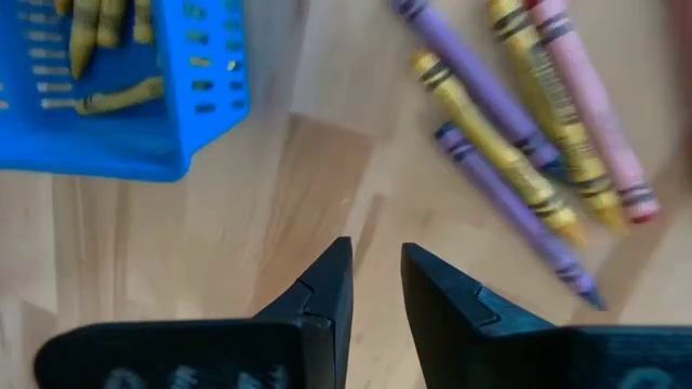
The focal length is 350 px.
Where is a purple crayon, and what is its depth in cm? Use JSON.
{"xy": [548, 246], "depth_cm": 12.8}
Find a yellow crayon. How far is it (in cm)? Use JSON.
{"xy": [532, 185], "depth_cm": 12.3}
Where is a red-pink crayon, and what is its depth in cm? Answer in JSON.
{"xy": [563, 43], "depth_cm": 10.9}
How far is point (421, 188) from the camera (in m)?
0.140
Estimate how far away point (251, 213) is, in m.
0.165
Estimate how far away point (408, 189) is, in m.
0.142
